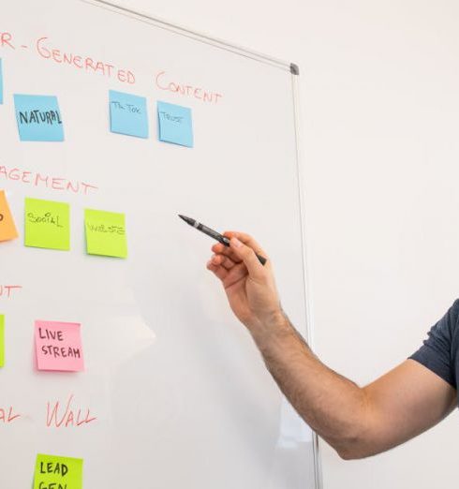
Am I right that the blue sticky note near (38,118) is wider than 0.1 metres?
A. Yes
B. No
B
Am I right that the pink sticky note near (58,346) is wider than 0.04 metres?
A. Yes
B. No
A
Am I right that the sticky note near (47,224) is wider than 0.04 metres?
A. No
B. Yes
B
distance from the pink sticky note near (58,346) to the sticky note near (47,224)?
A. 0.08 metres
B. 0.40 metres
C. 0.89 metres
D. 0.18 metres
D
